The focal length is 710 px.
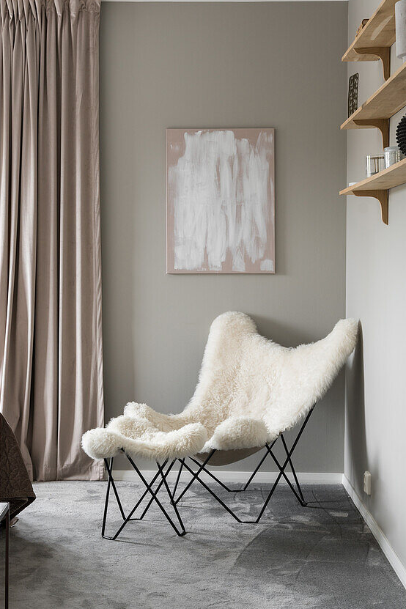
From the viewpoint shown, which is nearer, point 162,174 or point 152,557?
point 152,557

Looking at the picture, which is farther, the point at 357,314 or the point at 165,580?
the point at 357,314

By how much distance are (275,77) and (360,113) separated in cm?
114

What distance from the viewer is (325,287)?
4.12m

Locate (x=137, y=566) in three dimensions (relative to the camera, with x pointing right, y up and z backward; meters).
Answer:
(-0.27, -1.07, -2.95)

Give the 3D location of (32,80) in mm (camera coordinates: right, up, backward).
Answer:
(-960, 1259, -3927)

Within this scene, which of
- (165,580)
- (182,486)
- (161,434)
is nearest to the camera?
(165,580)

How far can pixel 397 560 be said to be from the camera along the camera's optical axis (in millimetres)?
2934

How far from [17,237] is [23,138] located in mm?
565

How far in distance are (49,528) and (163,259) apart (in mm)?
1585

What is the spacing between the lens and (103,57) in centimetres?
404

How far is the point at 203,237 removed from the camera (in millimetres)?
4068

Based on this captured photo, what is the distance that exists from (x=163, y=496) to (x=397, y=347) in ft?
5.20

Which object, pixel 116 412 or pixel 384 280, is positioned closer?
pixel 384 280

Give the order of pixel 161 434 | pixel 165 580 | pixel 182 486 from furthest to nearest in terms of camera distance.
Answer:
pixel 182 486
pixel 161 434
pixel 165 580

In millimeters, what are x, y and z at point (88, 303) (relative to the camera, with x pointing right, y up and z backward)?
(-655, 4, -4041)

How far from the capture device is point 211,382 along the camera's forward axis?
3.91m

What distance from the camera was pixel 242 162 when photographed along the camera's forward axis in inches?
159

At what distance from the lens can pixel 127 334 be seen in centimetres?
412

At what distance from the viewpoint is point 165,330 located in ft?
13.5

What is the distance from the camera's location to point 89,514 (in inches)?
140

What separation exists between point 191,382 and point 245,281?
2.18 feet

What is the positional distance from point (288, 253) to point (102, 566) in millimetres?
2008
